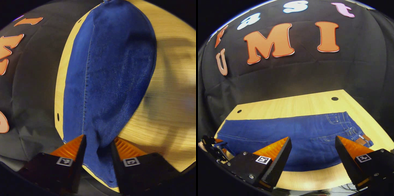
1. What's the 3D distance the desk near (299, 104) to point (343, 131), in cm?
distance from the desk near (299, 104) to point (343, 131) is roughly 35.8 cm
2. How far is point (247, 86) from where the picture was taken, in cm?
The range from the camera to point (247, 86) is 64.7 cm.
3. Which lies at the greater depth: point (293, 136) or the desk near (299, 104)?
For point (293, 136) versus the desk near (299, 104), the deeper object is the desk near (299, 104).
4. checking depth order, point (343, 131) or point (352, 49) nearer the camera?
Between point (352, 49) and point (343, 131), the nearer to the camera turns out to be point (343, 131).
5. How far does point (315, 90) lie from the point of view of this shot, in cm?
Relative to the camera, point (315, 90) sits at a depth of 68.7 cm.
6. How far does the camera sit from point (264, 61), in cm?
From where the picture was taken, point (264, 61) is about 53.2 cm away.
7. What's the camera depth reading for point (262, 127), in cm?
From the viewpoint of this photo, point (262, 127) is 43.8 cm away.
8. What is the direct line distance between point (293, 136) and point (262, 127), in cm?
The distance from point (293, 136) to point (262, 127) is 19.8 cm.
